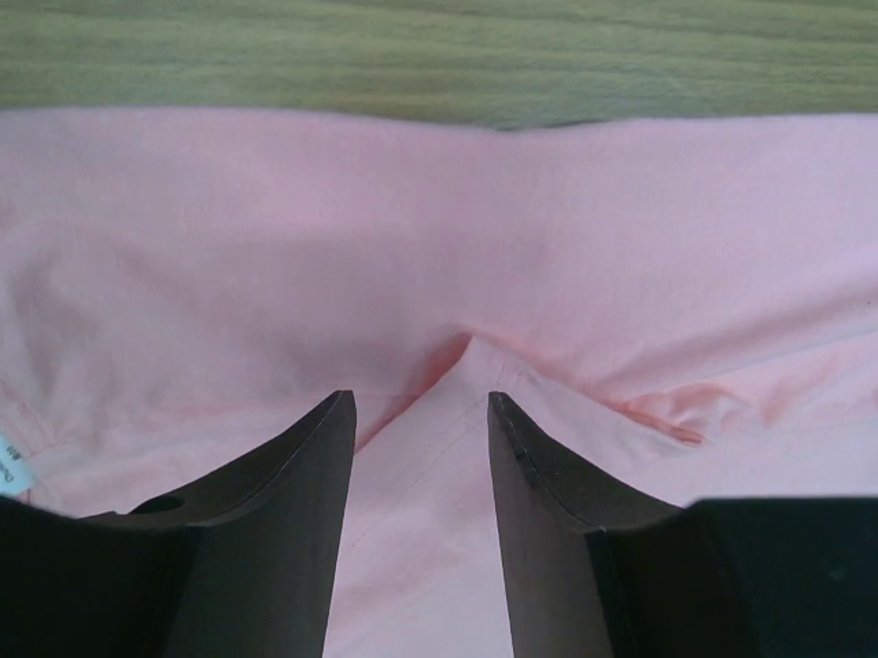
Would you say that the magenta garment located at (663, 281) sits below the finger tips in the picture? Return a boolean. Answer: false
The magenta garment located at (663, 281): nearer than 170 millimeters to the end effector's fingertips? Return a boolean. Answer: true
